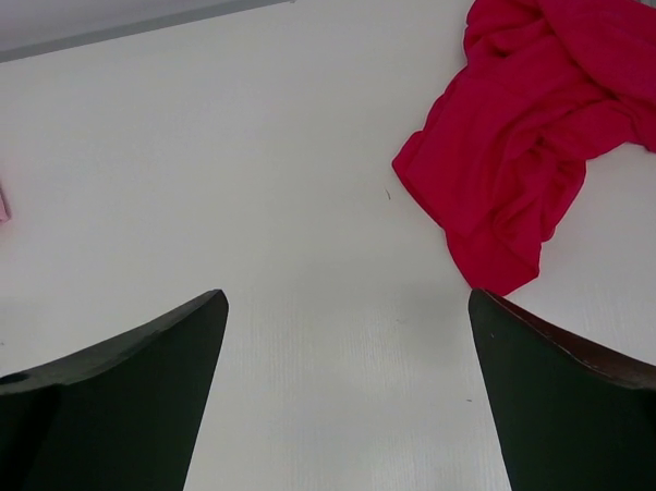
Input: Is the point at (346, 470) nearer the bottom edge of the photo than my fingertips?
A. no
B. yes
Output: B.
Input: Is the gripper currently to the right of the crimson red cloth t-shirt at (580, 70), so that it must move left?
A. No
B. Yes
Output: A.
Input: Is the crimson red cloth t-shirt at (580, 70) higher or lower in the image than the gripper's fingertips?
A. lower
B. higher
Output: B.
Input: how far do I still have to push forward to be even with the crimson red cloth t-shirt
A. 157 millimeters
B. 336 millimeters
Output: B.
